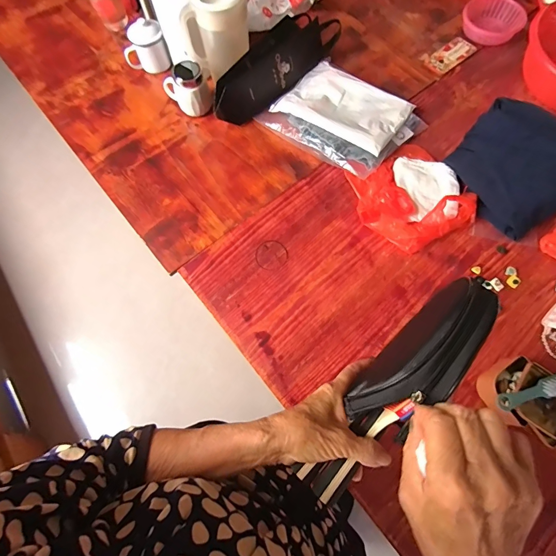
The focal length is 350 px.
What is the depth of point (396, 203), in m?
0.788
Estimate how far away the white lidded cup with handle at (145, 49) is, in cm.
96.4
